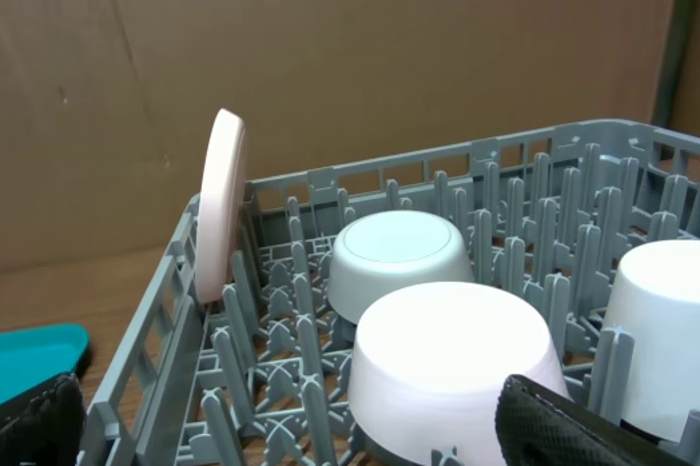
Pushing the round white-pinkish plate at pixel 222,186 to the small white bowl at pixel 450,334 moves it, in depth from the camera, closer
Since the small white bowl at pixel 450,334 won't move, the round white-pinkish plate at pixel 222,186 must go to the right in the image to meet it.
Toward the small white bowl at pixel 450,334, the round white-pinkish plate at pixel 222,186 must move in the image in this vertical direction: down.
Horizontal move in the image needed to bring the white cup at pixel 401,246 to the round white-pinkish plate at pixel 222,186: left.
